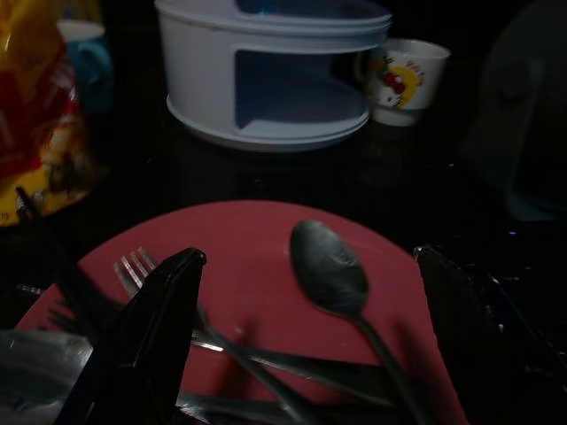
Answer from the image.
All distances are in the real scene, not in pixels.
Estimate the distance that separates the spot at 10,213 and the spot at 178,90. 18.7 cm
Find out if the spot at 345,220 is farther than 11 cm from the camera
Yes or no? yes
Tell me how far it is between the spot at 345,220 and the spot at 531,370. 18.3 cm
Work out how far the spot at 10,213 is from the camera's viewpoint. 23.5 cm
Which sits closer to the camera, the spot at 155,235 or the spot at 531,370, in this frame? the spot at 531,370
